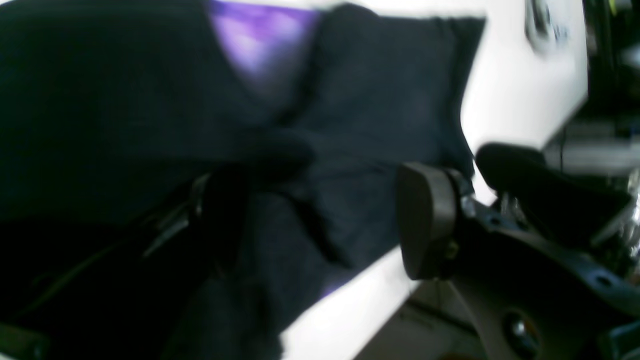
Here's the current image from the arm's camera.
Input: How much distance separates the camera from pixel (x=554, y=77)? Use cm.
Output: 45.4cm
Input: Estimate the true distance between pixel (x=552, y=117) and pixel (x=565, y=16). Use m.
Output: 0.176m
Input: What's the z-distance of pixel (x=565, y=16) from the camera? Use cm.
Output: 45.9cm
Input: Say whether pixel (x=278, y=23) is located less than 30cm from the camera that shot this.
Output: yes
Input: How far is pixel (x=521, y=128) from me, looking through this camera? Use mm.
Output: 369mm
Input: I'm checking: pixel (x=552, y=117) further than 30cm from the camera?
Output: yes
